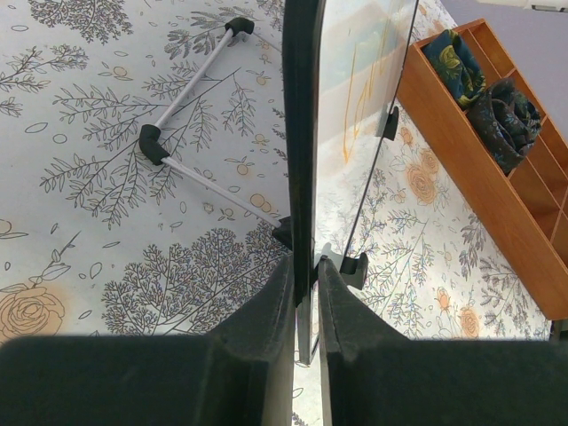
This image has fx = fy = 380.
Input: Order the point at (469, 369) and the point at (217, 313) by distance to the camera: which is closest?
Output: point at (469, 369)
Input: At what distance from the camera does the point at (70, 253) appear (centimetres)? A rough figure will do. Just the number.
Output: 20
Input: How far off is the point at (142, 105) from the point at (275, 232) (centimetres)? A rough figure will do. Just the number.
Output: 12
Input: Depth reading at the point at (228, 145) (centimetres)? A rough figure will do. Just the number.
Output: 27
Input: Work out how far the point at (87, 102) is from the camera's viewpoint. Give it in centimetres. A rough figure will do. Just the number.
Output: 23
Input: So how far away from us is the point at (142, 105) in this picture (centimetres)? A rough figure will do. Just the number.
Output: 25
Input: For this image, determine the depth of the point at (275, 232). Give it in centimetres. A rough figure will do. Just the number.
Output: 26
